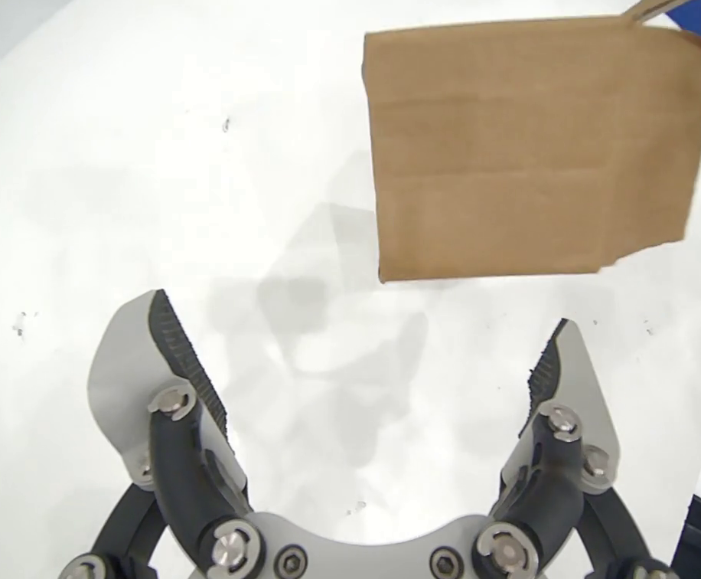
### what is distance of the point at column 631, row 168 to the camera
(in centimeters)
11

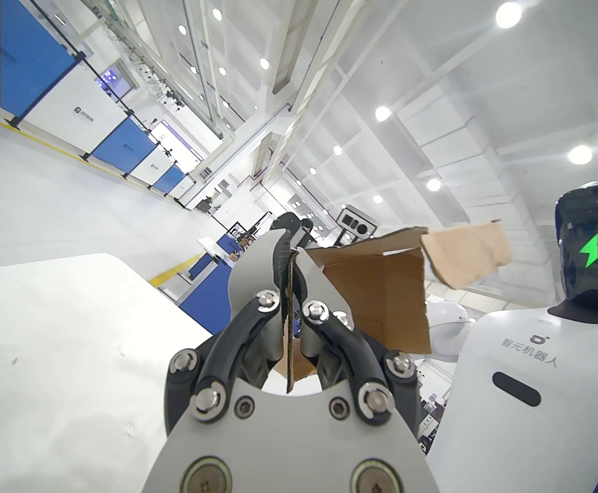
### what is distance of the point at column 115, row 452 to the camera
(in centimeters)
25

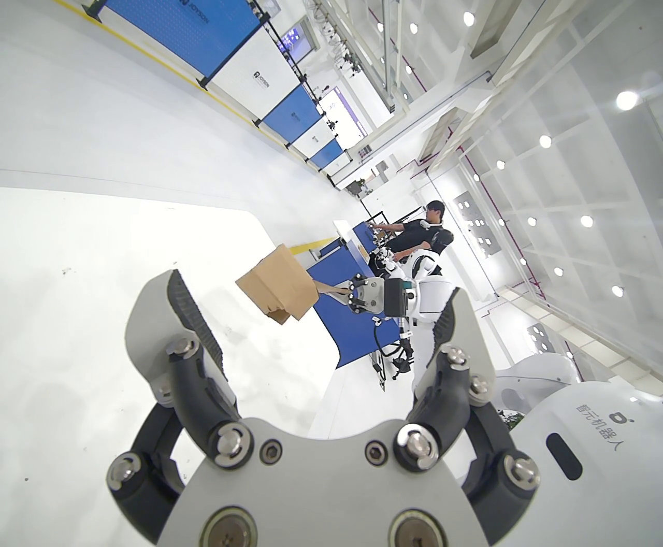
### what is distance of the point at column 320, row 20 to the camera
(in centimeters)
495

